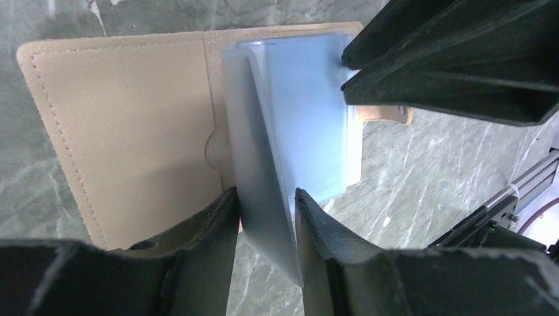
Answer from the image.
(1) Is the beige wallet at [126, 90] less than 5 centimeters away from the gripper tips or not? (Y/N)
Solution: N
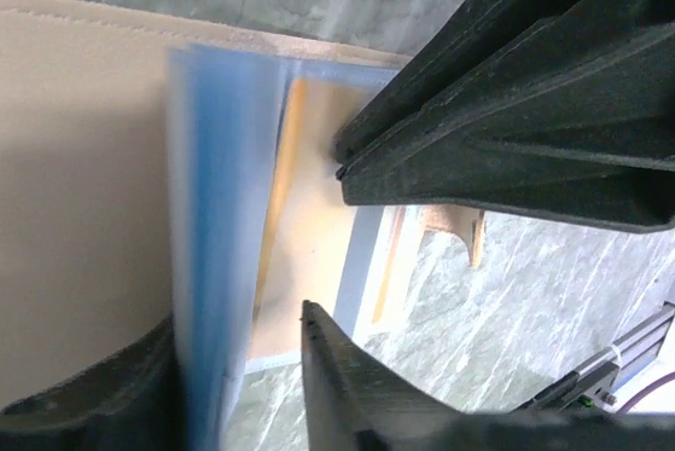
(2) Is the beige wallet at [47, 63] less than 4 centimeters away from the gripper tips or not? (Y/N)
Solution: N
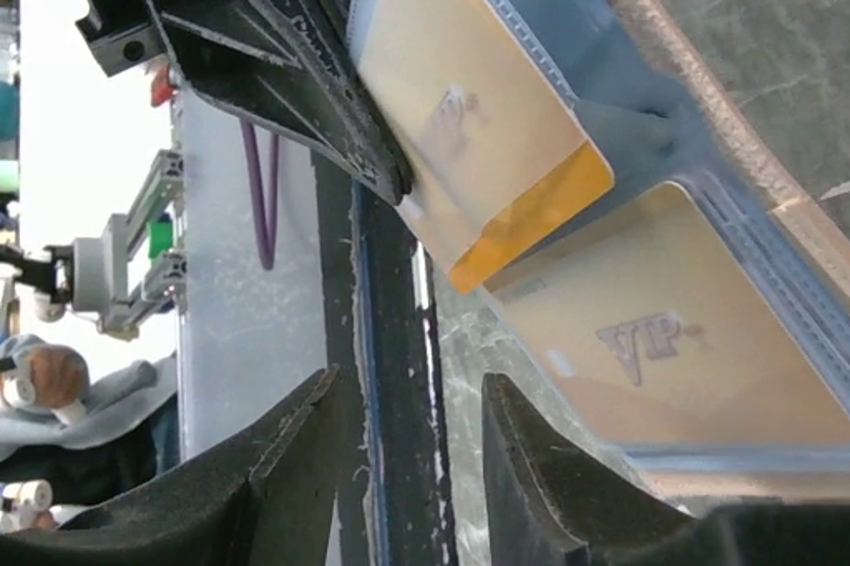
(3) Is the gold VIP card at [513, 171] less than 8 centimeters away from the gripper tips or not? (Y/N)
Solution: Y
